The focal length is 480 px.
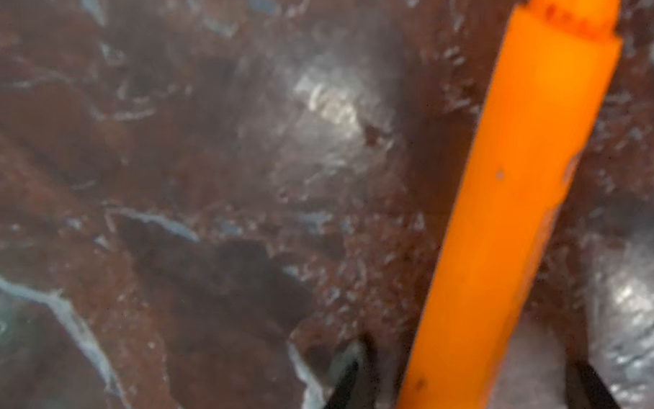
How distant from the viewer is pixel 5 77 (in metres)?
0.10

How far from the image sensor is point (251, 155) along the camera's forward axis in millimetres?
88

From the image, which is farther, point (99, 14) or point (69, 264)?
point (69, 264)

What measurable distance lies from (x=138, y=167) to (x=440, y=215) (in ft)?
0.17

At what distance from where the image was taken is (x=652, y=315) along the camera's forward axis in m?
0.08

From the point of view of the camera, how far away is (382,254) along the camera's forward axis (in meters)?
0.09

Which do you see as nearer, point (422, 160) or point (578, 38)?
point (578, 38)

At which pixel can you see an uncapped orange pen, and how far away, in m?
[529,173], 0.062 m

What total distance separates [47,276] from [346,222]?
0.201ft

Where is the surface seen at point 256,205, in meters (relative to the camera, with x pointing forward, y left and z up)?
(0.093, 0.011, 0.000)

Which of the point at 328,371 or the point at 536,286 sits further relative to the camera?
the point at 328,371

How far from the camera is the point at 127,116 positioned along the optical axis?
0.09 meters

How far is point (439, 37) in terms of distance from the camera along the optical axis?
0.07 meters

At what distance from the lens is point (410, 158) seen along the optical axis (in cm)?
7.9

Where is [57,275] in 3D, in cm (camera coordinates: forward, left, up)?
(11.5, 4.9, -1.1)

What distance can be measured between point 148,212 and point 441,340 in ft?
0.18

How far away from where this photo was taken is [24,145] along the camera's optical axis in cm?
10.1

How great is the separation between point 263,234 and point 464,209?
39mm
